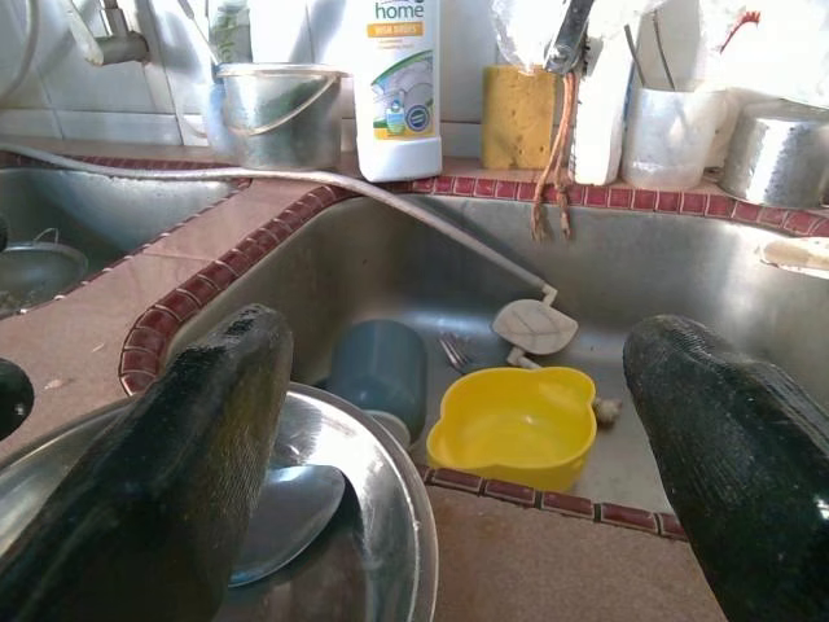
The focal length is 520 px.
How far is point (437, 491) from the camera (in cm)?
19.1
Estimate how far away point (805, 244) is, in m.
0.342
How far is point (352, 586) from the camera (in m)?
0.157
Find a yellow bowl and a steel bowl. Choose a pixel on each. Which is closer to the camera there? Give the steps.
Yellow bowl: pixel (520, 426), depth ≈ 39.4 cm
Steel bowl: pixel (369, 569), depth ≈ 15.7 cm
Compare the depths: 15.7 < 39.4
Answer: steel bowl
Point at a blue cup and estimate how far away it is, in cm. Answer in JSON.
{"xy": [378, 366], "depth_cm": 40.3}
